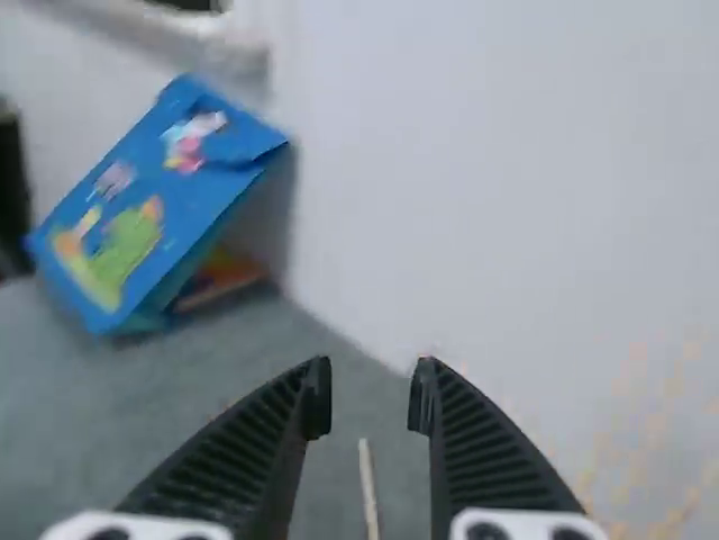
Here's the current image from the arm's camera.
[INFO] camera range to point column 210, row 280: 585 mm
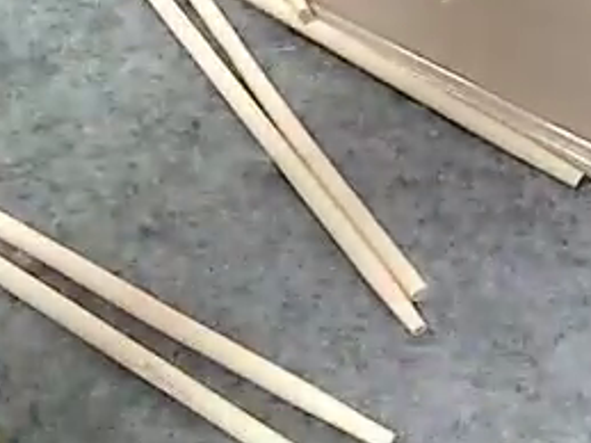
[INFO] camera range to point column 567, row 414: 215 mm
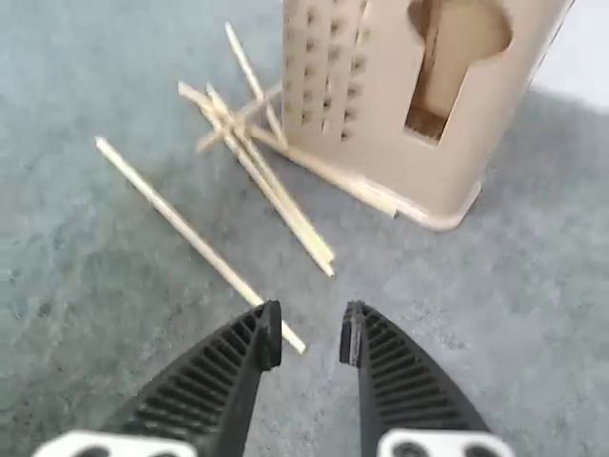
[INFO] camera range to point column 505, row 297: 244 mm
